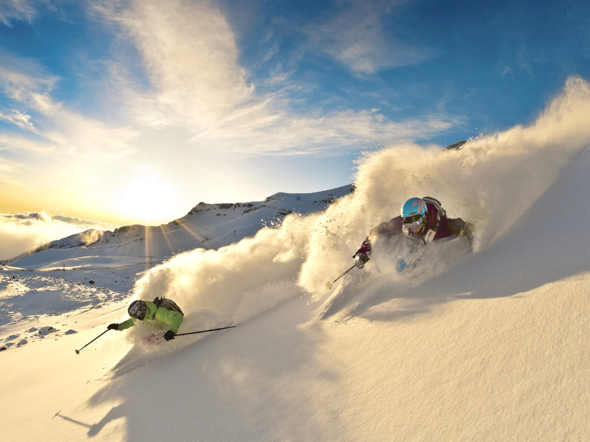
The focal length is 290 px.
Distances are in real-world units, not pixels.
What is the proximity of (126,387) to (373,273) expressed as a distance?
476cm

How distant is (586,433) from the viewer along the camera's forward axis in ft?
5.19

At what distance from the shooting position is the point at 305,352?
382 cm

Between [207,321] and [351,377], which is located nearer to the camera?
[351,377]

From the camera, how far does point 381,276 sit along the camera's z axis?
5.45 m

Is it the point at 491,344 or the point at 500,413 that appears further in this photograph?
the point at 491,344

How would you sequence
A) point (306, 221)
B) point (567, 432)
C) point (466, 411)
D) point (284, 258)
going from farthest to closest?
point (306, 221) > point (284, 258) > point (466, 411) > point (567, 432)

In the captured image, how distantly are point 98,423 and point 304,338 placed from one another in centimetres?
299

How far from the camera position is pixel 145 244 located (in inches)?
2519

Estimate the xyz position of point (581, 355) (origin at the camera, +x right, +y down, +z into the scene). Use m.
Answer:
(1.84, 0.87, 2.01)

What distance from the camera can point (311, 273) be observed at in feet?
24.2

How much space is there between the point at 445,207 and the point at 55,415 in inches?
343

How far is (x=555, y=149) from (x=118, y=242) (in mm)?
86428

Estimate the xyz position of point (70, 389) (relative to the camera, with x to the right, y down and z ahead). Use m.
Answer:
(-4.29, 3.22, 5.34)

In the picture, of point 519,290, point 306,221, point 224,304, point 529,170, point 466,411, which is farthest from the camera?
point 306,221

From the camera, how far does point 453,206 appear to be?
6.80 metres

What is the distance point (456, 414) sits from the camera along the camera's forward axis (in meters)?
2.04

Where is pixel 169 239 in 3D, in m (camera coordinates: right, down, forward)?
(-29.42, 4.34, 66.62)

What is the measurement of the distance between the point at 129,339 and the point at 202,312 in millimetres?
1771

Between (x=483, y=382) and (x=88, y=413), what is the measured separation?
516 cm

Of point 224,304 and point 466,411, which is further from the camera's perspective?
point 224,304

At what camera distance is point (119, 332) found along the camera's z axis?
295 inches

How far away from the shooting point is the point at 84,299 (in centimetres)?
1575
